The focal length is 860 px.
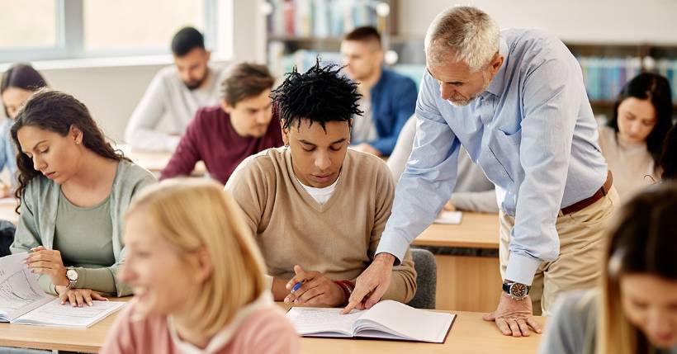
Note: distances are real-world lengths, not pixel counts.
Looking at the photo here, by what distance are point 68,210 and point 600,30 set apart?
4.67m

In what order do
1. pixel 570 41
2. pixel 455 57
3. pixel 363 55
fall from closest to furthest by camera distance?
pixel 455 57 < pixel 363 55 < pixel 570 41

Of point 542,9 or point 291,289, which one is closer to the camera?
point 291,289

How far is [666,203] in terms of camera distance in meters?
1.21

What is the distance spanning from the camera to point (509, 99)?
2293mm

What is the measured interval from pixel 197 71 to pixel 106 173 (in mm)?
2706

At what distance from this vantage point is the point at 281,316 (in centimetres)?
151

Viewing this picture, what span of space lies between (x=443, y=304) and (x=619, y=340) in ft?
7.19

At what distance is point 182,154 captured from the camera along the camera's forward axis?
4.19 metres

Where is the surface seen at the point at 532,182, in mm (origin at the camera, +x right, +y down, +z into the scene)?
(482, 14, 2141)

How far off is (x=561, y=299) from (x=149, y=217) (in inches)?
28.7

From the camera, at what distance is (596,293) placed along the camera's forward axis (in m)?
1.46

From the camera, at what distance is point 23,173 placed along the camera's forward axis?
103 inches

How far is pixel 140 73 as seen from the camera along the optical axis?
6.21 metres

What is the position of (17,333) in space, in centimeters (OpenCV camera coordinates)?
(-80, 39, 214)

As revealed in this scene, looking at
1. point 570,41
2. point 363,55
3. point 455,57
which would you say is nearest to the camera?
point 455,57

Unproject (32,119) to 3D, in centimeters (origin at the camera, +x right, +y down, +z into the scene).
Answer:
(-89, -17, 250)

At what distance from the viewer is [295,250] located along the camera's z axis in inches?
98.0

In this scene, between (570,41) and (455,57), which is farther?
(570,41)

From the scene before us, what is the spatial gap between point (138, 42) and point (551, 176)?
197 inches

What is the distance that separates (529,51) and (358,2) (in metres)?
4.28

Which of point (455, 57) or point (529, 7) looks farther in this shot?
point (529, 7)

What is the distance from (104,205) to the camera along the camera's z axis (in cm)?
258
